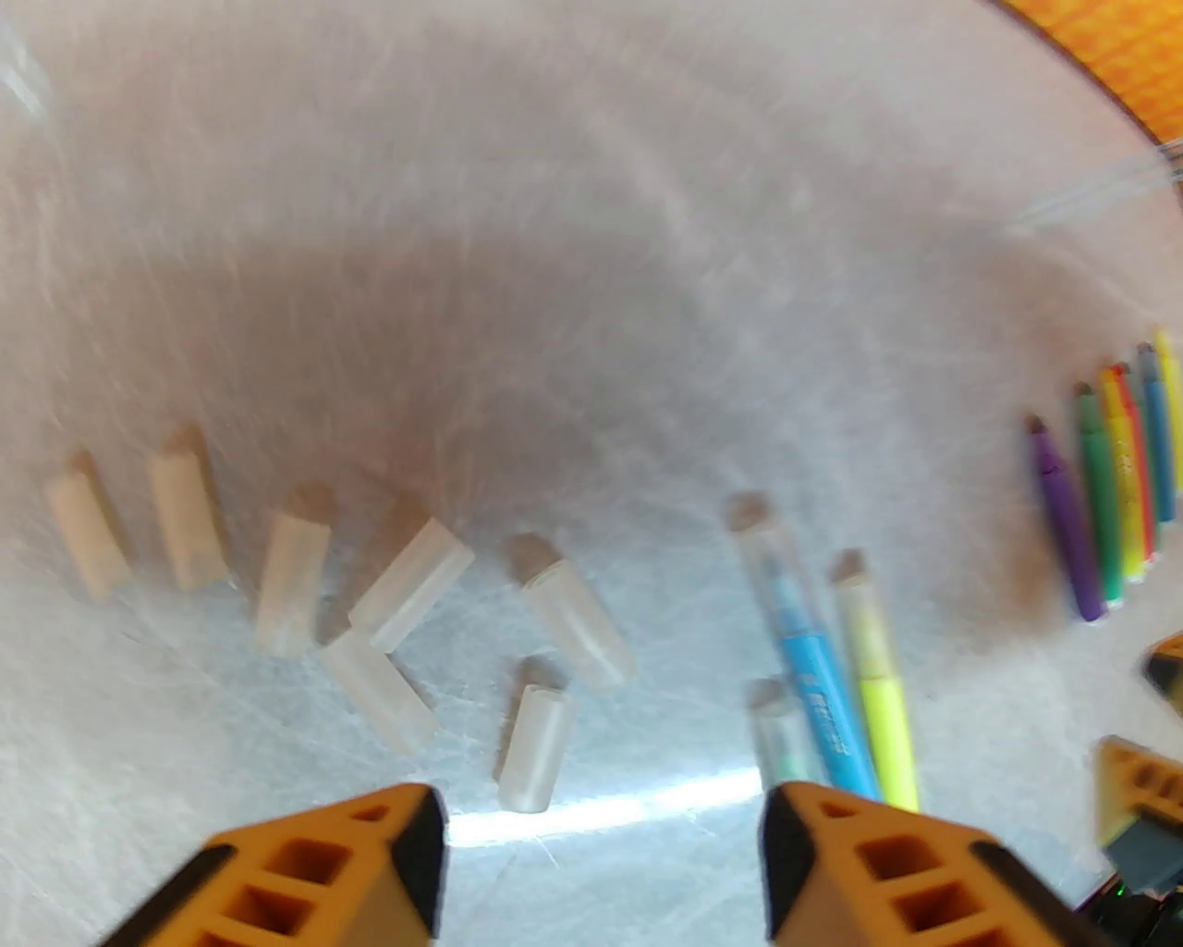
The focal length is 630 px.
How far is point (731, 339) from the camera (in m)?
0.186
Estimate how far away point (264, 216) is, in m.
0.151
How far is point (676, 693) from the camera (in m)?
0.181
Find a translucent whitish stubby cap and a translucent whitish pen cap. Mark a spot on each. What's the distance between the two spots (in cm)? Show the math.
Translucent whitish stubby cap: at (568, 609), depth ~ 17.3 cm
Translucent whitish pen cap: at (540, 738), depth ~ 17.1 cm
Difference across the image ~ 3.9 cm
Depth difference = 17.3 - 17.1 = 0.2 cm
Distance = sqrt(difference across the image**2 + depth difference**2) = sqrt(3.9**2 + 0.2**2) = 3.9 cm
